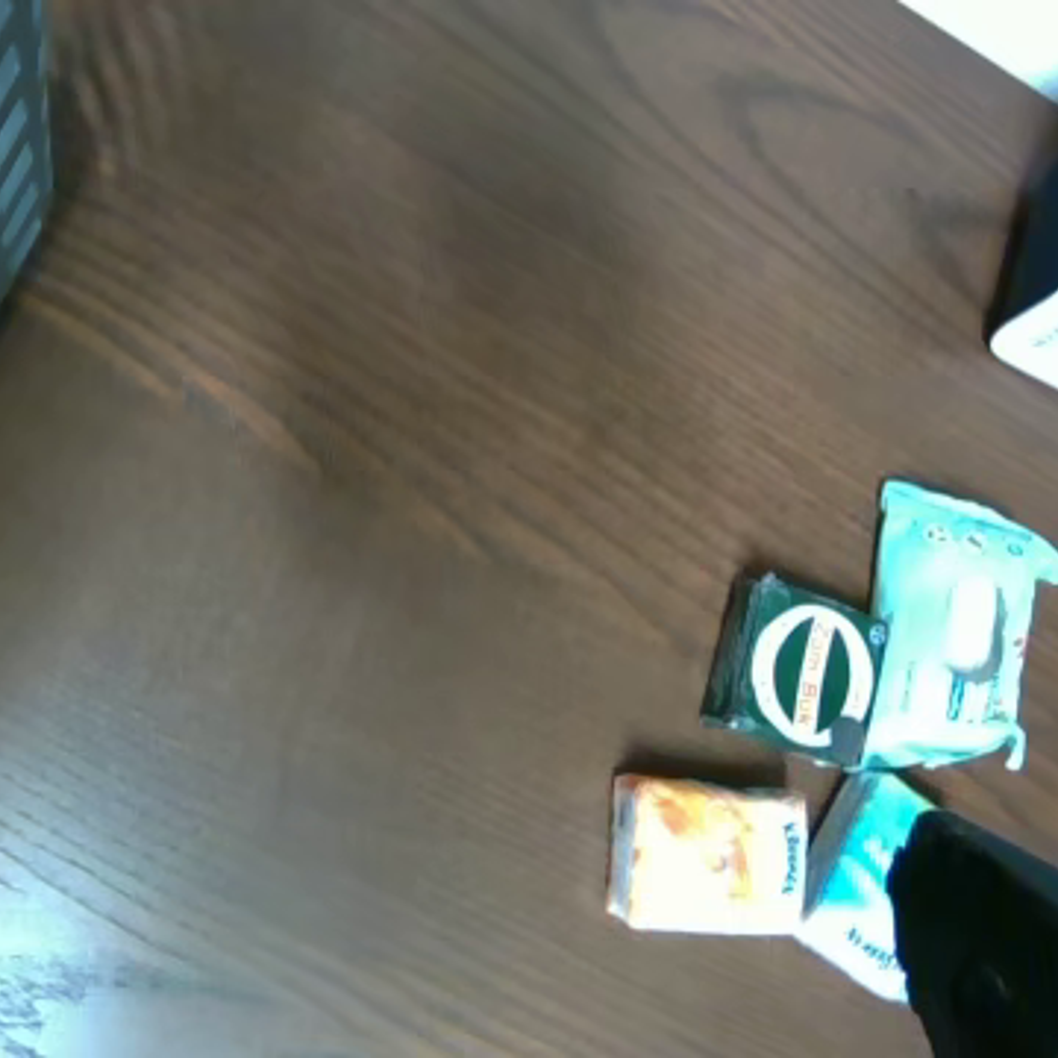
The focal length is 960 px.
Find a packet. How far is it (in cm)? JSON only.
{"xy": [962, 562], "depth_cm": 40.8}
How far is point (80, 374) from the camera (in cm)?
35.6
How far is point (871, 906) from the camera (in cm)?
36.4
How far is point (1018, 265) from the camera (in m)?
0.457
